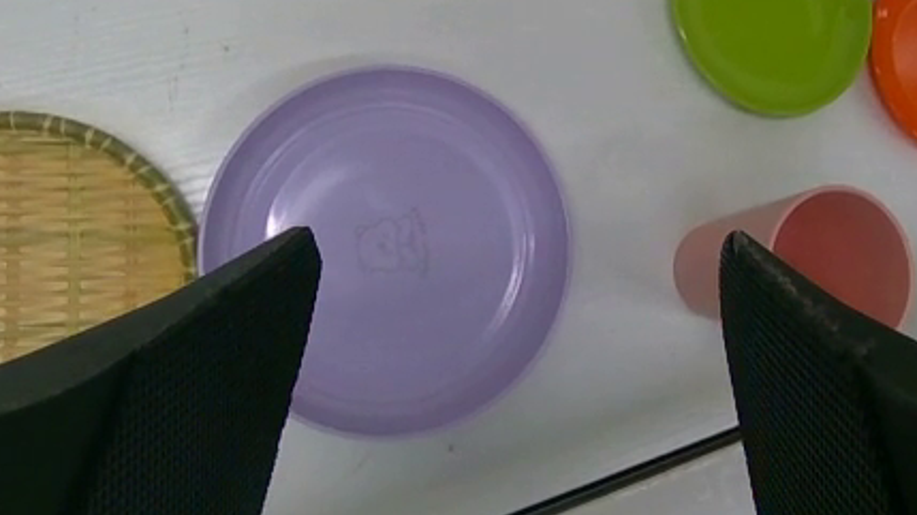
By how much should the gripper move forward to bring its tips level with the woven bamboo plate at [18, 229]? (Unit: centimetres) A rough figure will do. Tell me briefly.
14 centimeters ahead.
Which way should the end effector shift to line up with the woven bamboo plate at [18, 229], left or right? Tell me briefly.
From what I can see, left.
